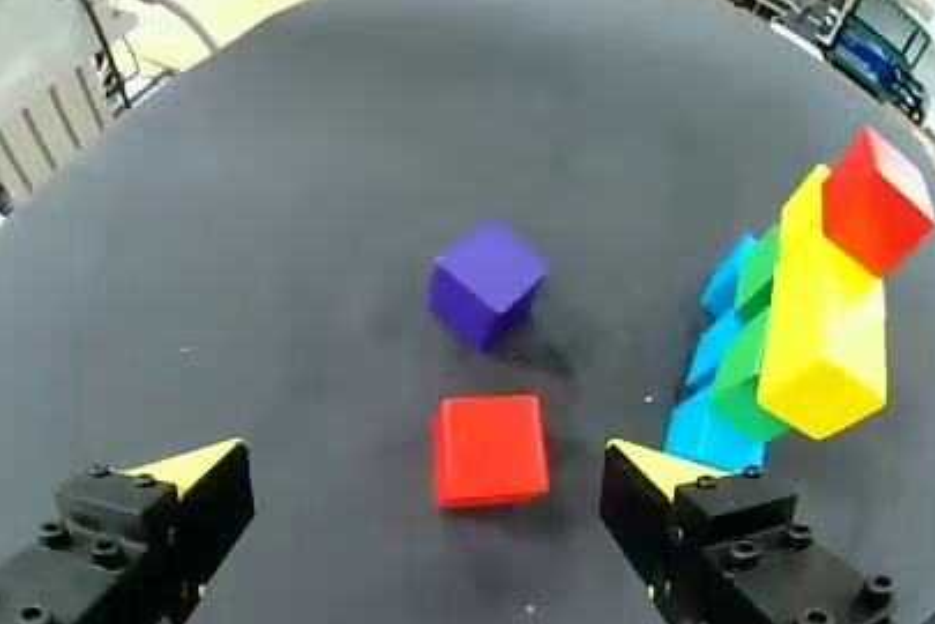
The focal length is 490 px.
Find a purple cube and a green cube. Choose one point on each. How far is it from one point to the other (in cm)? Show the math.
Purple cube: at (488, 276), depth: about 16.4 cm
Green cube: at (735, 391), depth: about 13.1 cm
Difference in the image plane: about 8.5 cm
Depth difference = 16.4 - 13.1 = 3.3 cm
Straight-line distance = sqrt(difference in the image plane^2 + depth difference^2) = sqrt(8.5^2 + 3.3^2) = 9.1 cm
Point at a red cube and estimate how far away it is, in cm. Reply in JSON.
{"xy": [488, 437], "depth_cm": 13.4}
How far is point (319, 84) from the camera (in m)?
0.264
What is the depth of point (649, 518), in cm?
7.8
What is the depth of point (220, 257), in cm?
19.2
